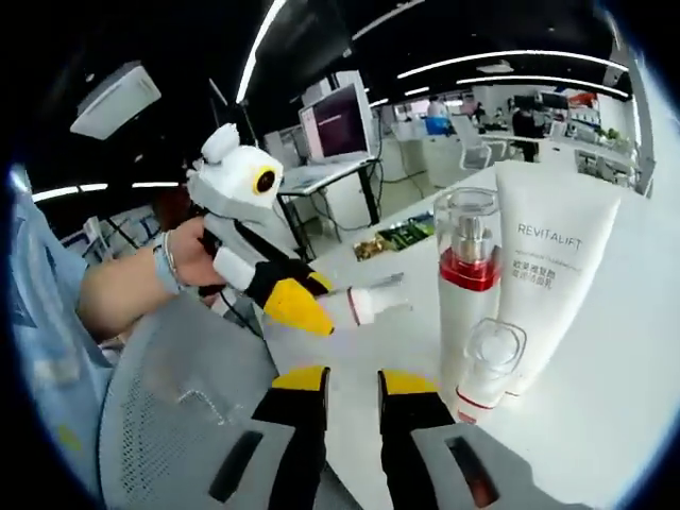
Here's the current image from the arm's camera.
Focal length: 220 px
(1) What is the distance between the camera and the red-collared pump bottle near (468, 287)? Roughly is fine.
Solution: 12 cm
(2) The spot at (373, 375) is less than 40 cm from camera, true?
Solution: Yep
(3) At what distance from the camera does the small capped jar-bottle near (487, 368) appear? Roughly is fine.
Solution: 8 cm
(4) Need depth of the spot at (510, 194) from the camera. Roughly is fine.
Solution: 8 cm
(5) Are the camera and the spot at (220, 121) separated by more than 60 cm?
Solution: Yep
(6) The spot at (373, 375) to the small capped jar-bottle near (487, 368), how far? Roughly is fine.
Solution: 15 cm
